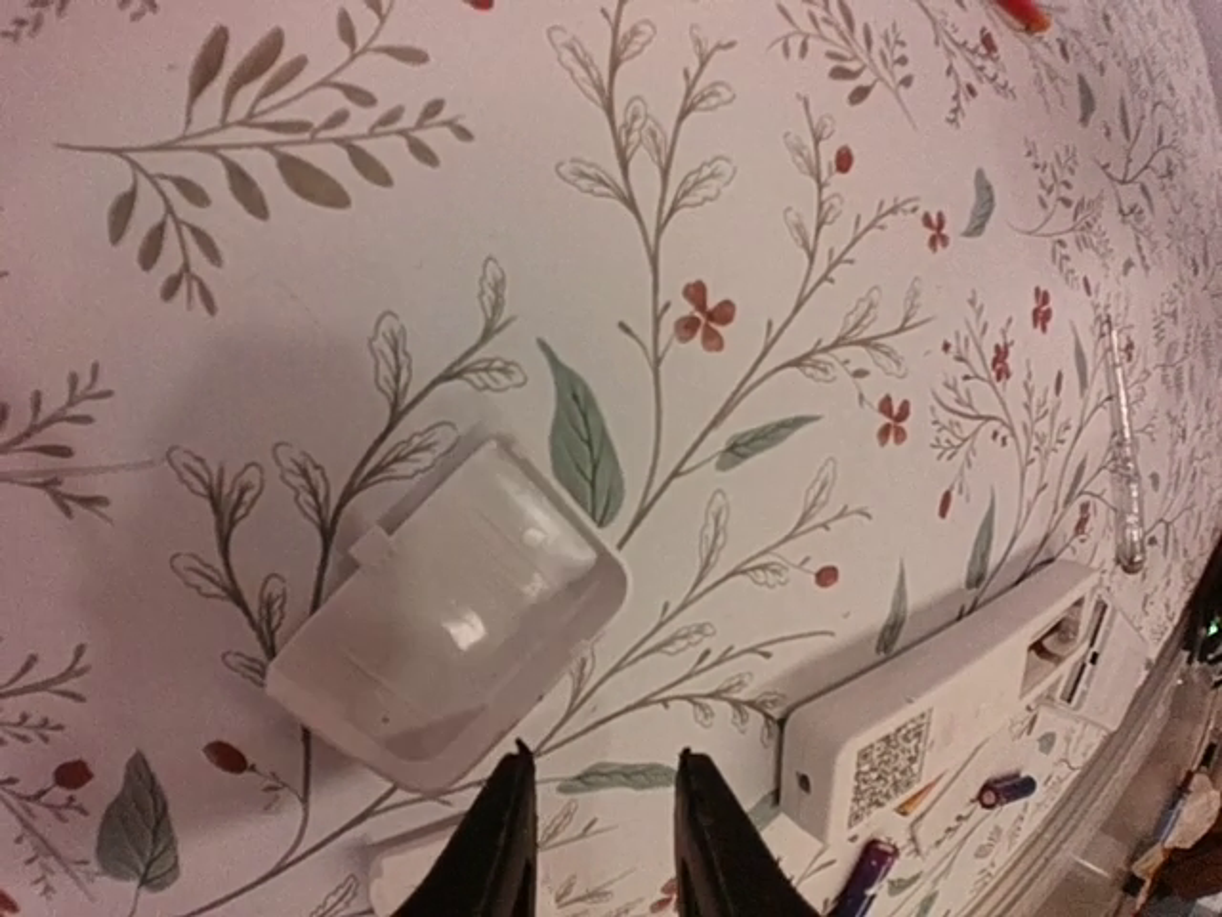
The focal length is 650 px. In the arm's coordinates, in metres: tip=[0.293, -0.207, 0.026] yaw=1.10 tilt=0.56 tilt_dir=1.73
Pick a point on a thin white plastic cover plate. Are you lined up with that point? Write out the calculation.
Thin white plastic cover plate: at (468, 606)
Spot straight below the gripper: (544, 708)
Error right in the picture: about -0.013 m
Error up in the picture: about 0.024 m
Picture right, in the arm's axes = (cos(yaw), sin(yaw)) = (cos(1.10), sin(1.10)) = (0.454, 0.891)
Picture up, in the arm's axes = (-sin(yaw), cos(yaw)) = (-0.891, 0.454)
Move = error right * picture right + error up * picture up = -0.013 * (0.454, 0.891) + 0.024 * (-0.891, 0.454) = (-0.027, -0.001) m
New position = tip + move = (0.293, -0.207) + (-0.027, -0.001) = (0.266, -0.208) m
Distance to move = sqrt((-0.027)^2 + (-0.001)^2) = 0.027 m
Lined up (within 0.02 m)? 0.027 >= 0.02, so no
